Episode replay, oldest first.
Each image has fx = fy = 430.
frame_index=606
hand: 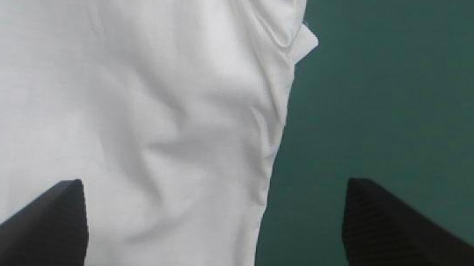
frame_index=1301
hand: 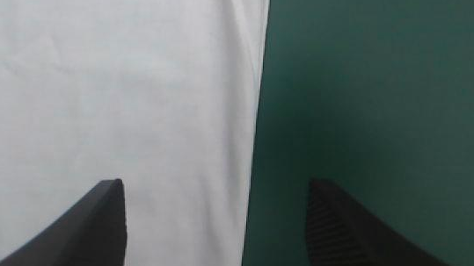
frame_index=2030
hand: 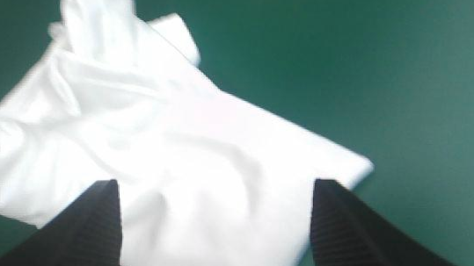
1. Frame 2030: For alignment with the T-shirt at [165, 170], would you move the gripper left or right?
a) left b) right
a
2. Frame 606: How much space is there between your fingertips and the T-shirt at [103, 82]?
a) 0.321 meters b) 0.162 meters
b
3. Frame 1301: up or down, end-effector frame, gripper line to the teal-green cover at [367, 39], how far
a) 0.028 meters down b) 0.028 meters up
b
